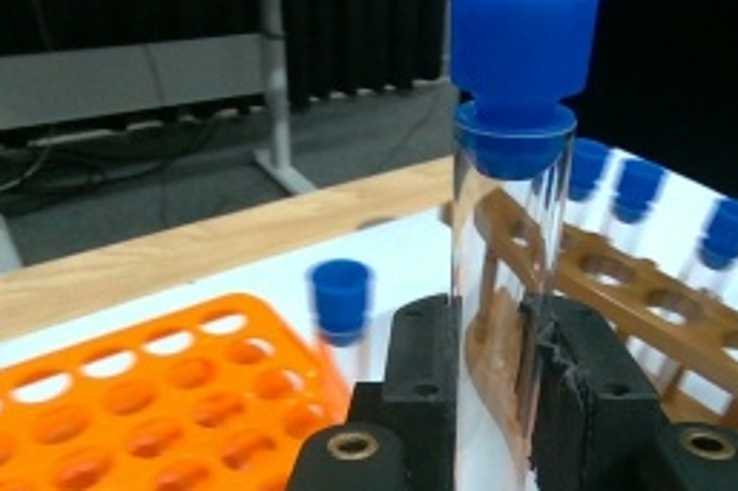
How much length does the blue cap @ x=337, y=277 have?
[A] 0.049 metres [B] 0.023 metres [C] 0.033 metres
[B]
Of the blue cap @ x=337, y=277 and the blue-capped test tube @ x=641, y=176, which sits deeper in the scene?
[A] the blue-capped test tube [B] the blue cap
[A]
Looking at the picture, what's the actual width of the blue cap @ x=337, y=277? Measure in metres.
0.015 metres.
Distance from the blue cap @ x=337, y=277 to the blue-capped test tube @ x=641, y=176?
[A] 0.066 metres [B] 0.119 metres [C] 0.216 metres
[B]
